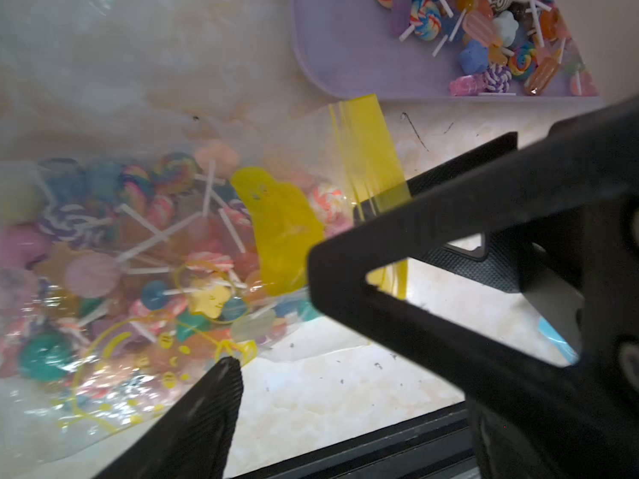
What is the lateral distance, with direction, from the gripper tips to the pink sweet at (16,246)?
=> 0.168m left.
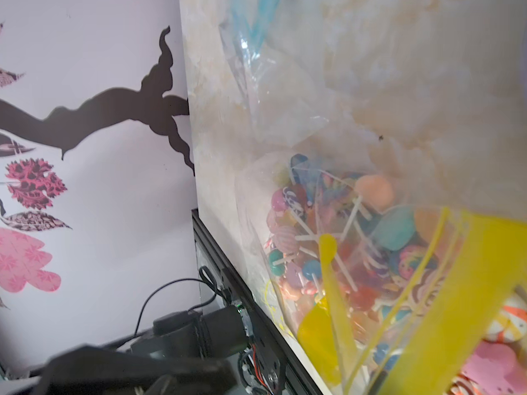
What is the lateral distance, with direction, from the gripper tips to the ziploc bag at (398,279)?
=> 0.068m right.
